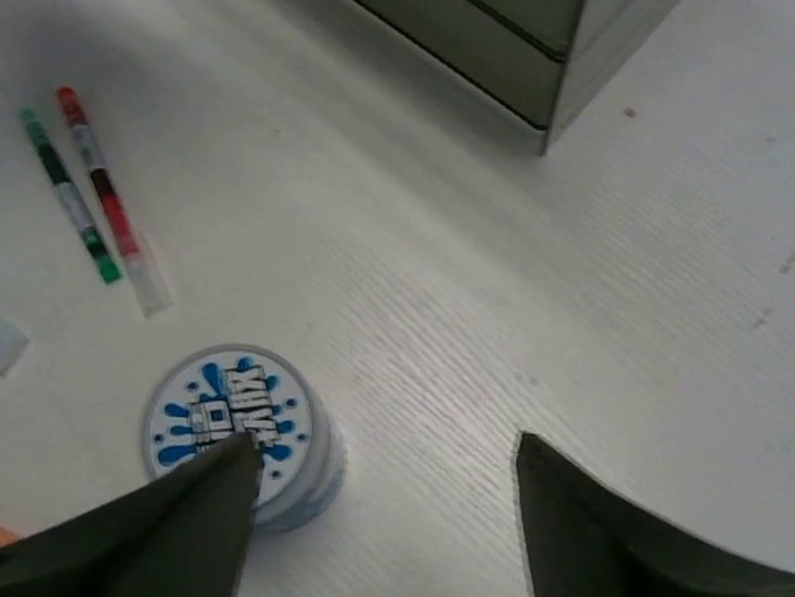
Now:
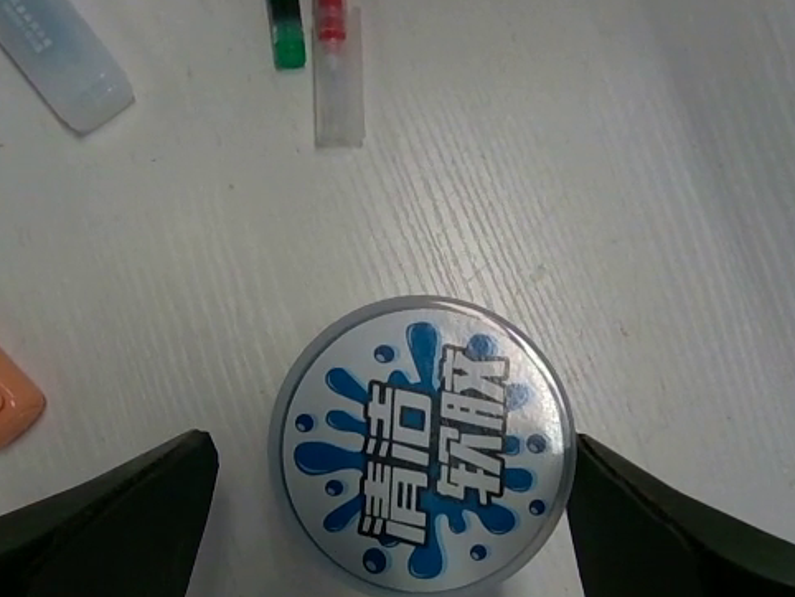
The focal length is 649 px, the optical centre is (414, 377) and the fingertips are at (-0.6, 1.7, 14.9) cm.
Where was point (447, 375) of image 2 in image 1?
[230, 385]
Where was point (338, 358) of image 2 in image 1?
[168, 398]
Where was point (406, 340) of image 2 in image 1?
[202, 375]
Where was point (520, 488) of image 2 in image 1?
[289, 431]
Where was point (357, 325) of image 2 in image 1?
[174, 377]
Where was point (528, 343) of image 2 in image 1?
[270, 353]
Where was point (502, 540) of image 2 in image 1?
[286, 463]
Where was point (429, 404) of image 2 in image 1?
[225, 404]
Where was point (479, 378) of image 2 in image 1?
[247, 381]
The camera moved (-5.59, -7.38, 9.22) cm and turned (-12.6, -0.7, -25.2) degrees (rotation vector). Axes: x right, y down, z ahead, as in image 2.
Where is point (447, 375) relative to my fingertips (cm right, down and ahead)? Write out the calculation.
Match in image 1: (230, 385)
Lens distortion: small
Corrected for the turn = (230, 385) rotated by (12.6, 0.7, 25.2) degrees = (278, 164)
Shift in y = 164 - 375 = -211 px
Pixels from centre = 164 - 377 = -213 px
Depth = (focal length * move down - pixels from centre * move ahead) / shift = (649 * (-7.38) - (-213) * 9.22) / (-211) = (-4789.62 - (-1963.86)) / (-211) = -2825.76 / (-211) = 13.4 cm
Right of the camera = (x - centre x) * depth / focal length = (447 - 414) * 13.4 / 649 = 0.7 cm
Down from the camera = (y - centre y) * depth / focal length = (375 - 377) * 13.4 / 649 = 0.0 cm
From the fingertips = (right, down, depth) - fingertips = (0.7, 0.0, 13.4) - (-0.6, 1.7, 14.9) = (1.3, -1.7, -1.5) cm
If I closed now, would that point be between the fingertips? no
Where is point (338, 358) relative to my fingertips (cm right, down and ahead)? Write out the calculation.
Match in image 1: (168, 398)
Lens distortion: small
Corrected for the turn = (168, 398) rotated by (12.6, 0.7, 25.2) degrees = (215, 149)
Shift in y = 149 - 358 = -209 px
Pixels from centre = 149 - 377 = -228 px
Depth = (focal length * move down - pixels from centre * move ahead) / shift = (649 * (-7.38) - (-228) * 9.22) / (-209) = (-4789.62 - (-2102.16)) / (-209) = -2687.46 / (-209) = 12.9 cm
Right of the camera = (x - centre x) * depth / focal length = (338 - 414) * 12.9 / 649 = -1.5 cm
Down from the camera = (y - centre y) * depth / focal length = (358 - 377) * 12.9 / 649 = -0.4 cm
From the fingertips = (right, down, depth) - fingertips = (-1.5, -0.4, 12.9) - (-0.6, 1.7, 14.9) = (-0.9, -2.1, -2.0) cm
If I closed now, would that point be between the fingertips? no
